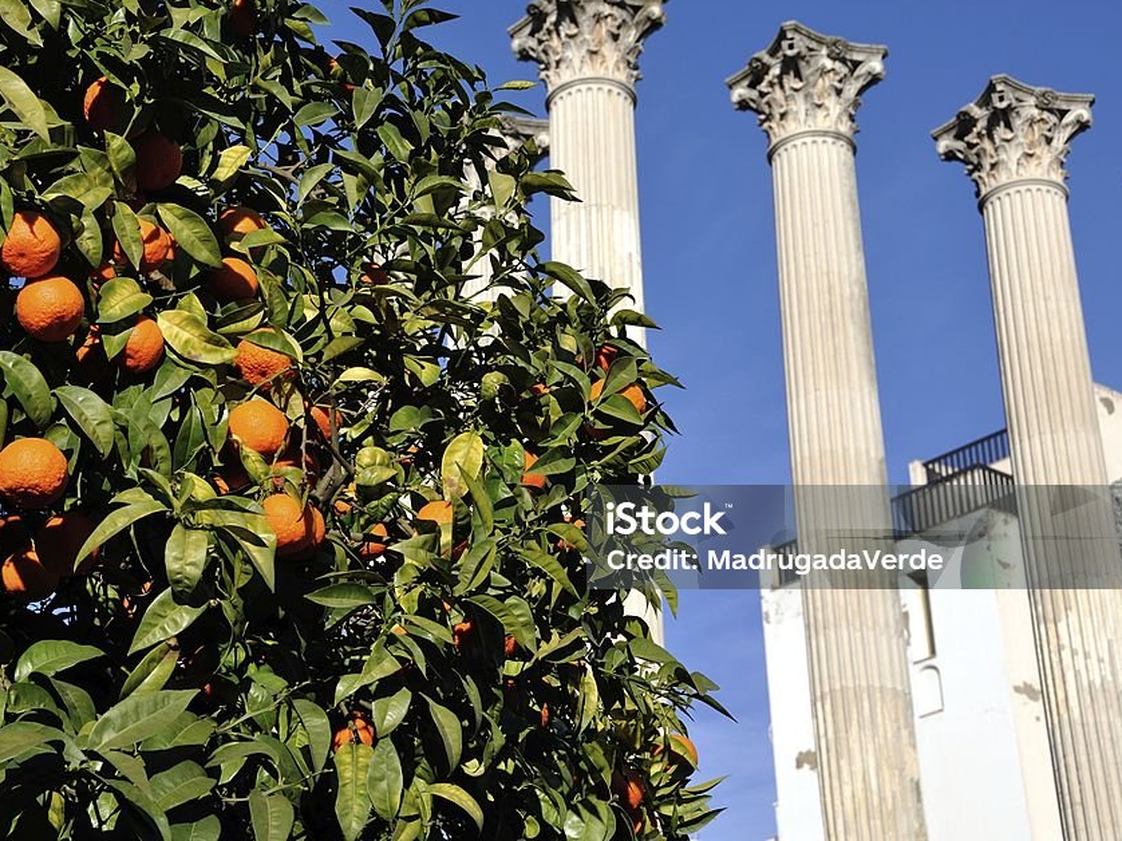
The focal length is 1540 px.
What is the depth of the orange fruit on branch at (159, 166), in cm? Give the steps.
Edge pixels: (159, 133), (159, 192)
Real size: about 14.2 cm
Apparent size = 192 - 133 = 59 px
Depth = focal length * real size / apparent size = 1540 * 14.2 / 59 = 370.6 cm
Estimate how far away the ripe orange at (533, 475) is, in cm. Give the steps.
Edge pixels: (531, 452), (531, 489)
Real size: about 10.5 cm
Apparent size = 489 - 452 = 37 px
Depth = focal length * real size / apparent size = 1540 * 10.5 / 37 = 437.0 cm
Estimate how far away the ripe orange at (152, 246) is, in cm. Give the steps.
Edge pixels: (115, 243), (173, 257)
Real size: about 13.9 cm
Apparent size = sqrt((173 - 115)^2 + (257 - 243)^2) = 60 px
Depth = focal length * real size / apparent size = 1540 * 13.9 / 60 = 356.8 cm
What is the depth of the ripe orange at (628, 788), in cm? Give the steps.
Edge pixels: (616, 770), (640, 807)
Real size: about 13.2 cm
Apparent size = sqrt((640 - 616)^2 + (807 - 770)^2) = 44 px
Depth = focal length * real size / apparent size = 1540 * 13.2 / 44 = 462.0 cm
